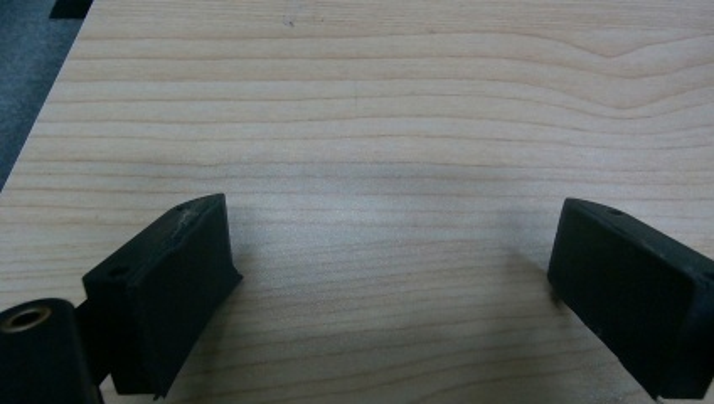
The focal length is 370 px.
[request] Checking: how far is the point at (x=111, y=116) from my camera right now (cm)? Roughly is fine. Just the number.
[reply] 13
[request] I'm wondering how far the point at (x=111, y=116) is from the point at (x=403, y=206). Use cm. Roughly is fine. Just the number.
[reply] 10
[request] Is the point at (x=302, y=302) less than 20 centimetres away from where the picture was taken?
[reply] yes
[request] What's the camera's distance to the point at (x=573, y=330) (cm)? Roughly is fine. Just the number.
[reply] 9
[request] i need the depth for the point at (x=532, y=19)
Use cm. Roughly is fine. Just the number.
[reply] 15
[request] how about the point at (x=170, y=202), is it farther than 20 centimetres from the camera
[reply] no
